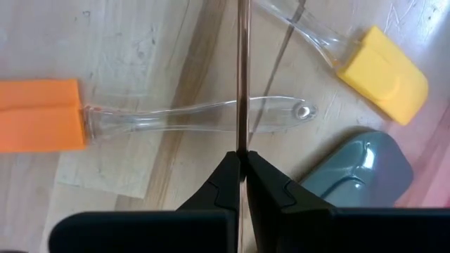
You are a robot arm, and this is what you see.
> If the photo is rotated 180 degrees, on which side of the grey spoon seen at 358,172 does the thin stick seen at 242,137 appear, left or right?
Options: right | left
right
> Sideways bump of the grey spoon seen at 358,172 with the gripper: trailing edge is left or right, camera view?
Options: left | right
left
